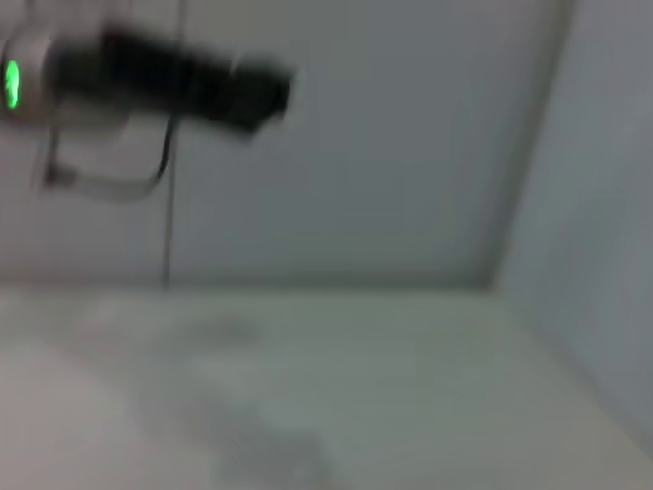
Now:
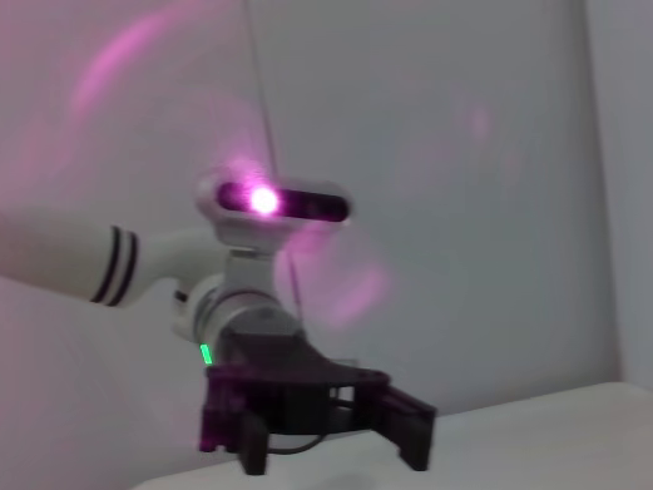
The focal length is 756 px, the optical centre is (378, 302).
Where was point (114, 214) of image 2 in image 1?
out of view
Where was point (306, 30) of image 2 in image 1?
out of view
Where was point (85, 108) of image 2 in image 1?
out of view
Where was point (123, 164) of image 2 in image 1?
out of view
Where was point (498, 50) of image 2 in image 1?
out of view
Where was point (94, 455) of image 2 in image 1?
out of view
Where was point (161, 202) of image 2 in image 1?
out of view
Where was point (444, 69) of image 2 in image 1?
out of view
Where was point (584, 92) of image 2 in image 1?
out of view
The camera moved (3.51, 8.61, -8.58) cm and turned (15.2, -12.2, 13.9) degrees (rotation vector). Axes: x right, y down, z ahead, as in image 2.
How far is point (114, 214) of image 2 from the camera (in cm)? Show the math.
Match in image 1: out of view, so can't triangulate
Depth ≈ 80.9 cm
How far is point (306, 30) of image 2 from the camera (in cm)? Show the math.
Match in image 1: out of view, so can't triangulate
Depth ≈ 83.2 cm
